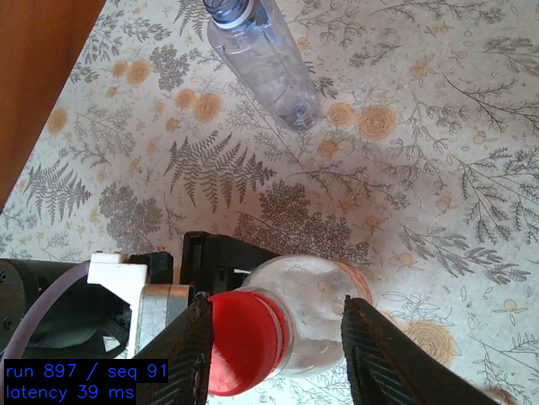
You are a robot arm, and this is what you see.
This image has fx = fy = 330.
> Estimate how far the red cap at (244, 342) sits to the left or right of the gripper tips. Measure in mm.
left by 10 millimetres
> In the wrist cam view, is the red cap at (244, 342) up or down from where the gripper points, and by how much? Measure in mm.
down by 11 millimetres
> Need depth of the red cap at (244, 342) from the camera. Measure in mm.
101 millimetres
